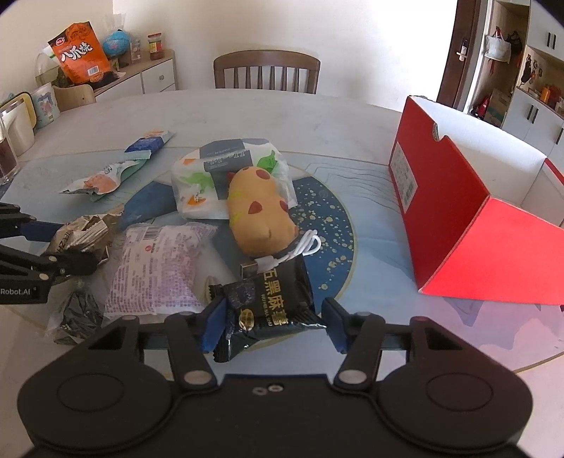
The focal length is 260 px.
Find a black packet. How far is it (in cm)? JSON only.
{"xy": [271, 304], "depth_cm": 13.2}
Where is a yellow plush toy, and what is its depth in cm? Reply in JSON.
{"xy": [261, 224], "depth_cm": 18.8}
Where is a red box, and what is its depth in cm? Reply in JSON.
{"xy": [480, 197], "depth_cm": 12.5}
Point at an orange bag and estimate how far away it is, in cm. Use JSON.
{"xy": [87, 59], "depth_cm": 49.4}
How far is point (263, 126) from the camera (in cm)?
39.3
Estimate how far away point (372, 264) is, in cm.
21.9
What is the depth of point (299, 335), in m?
0.175
